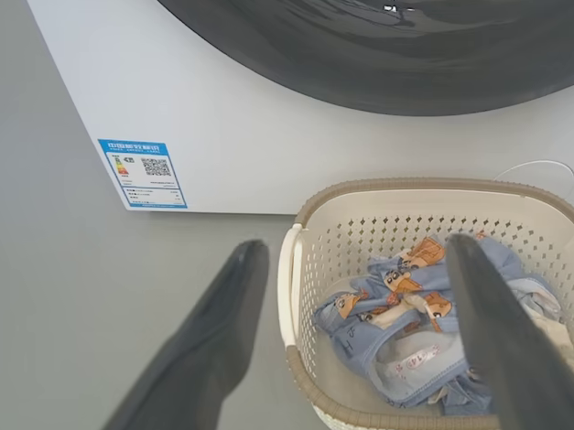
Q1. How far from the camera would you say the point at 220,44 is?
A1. about 33.0 centimetres

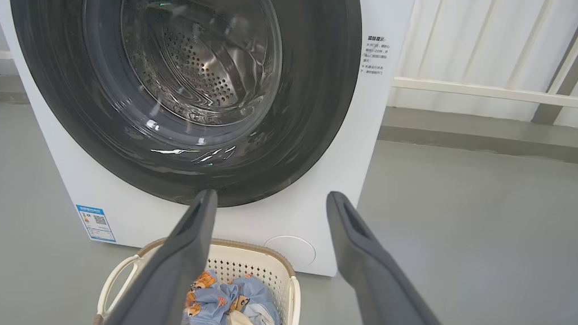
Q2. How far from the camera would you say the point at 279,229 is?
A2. about 52.6 centimetres

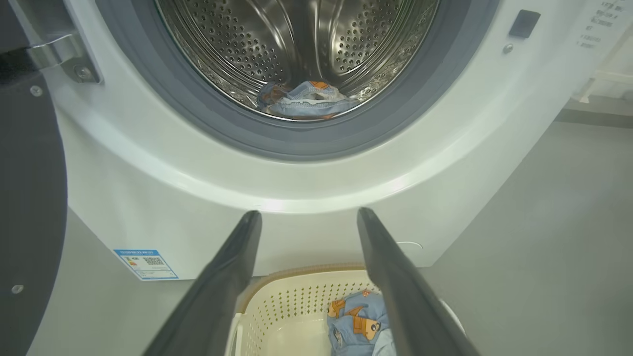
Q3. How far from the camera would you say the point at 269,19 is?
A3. about 44.4 centimetres

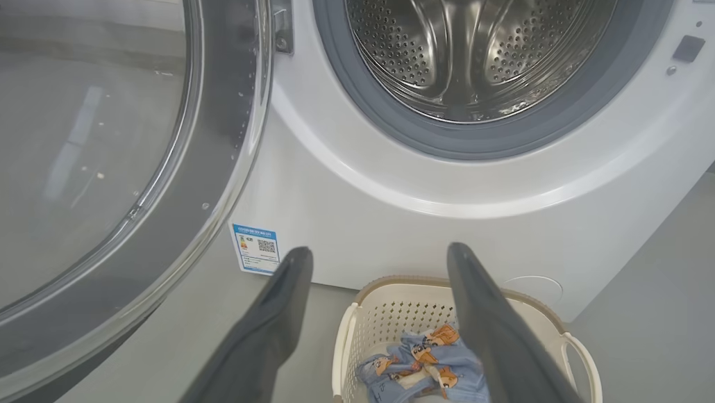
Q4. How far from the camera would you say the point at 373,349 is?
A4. about 49.3 centimetres

